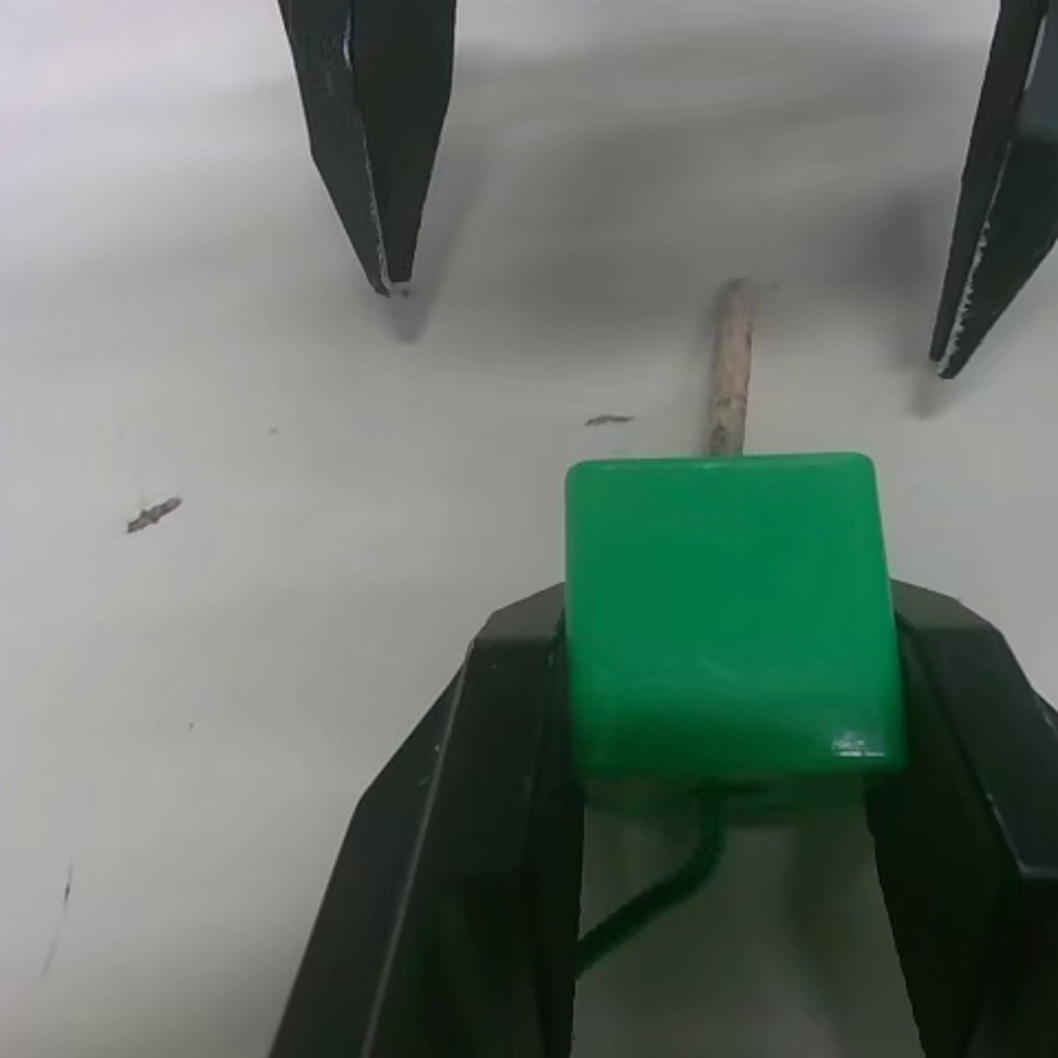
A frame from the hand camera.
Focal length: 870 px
the dark green block near 728,609 width, estimated: 3 cm
camera depth of the dark green block near 728,609: 7 cm
